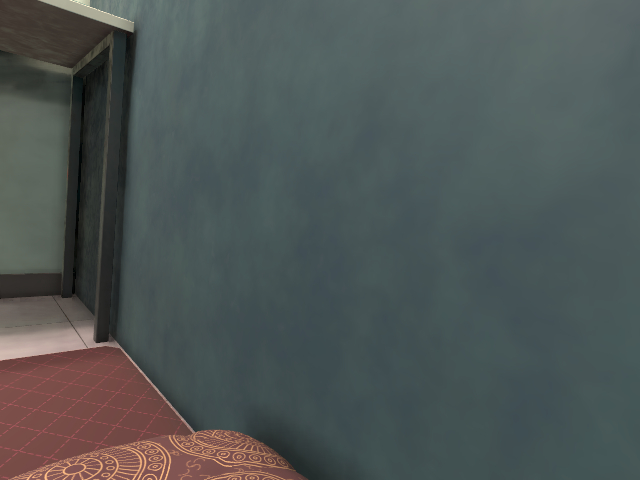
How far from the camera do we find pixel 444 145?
34.8 cm

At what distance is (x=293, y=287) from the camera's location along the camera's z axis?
0.502 meters

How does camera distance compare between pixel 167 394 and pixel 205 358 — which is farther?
pixel 167 394

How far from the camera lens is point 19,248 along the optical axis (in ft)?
4.415

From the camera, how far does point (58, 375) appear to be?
2.769 ft

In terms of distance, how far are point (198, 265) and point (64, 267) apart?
95.4 cm

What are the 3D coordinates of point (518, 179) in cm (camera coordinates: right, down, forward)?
(14.7, -4.5, 30.1)

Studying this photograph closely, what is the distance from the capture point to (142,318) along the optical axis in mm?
916

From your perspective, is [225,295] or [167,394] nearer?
[225,295]

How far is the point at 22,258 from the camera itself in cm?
135.5

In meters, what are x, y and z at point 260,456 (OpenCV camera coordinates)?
(-0.064, 0.232, 0.436)

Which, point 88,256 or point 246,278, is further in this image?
point 88,256

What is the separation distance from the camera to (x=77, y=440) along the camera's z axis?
64.1cm

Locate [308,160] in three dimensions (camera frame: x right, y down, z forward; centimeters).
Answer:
(-1.4, -9.5, 48.5)

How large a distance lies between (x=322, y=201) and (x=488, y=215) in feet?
0.647

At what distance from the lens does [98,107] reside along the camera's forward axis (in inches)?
49.64

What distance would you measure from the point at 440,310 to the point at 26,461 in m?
0.628

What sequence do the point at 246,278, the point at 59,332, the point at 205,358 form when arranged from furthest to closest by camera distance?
the point at 59,332, the point at 205,358, the point at 246,278

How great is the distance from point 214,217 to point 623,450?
0.572 m

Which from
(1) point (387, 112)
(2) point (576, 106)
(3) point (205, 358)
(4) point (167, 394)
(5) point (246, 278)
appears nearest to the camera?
(2) point (576, 106)

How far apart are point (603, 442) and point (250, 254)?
438 millimetres

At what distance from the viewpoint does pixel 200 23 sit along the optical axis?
0.719m

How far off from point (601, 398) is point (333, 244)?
269 mm
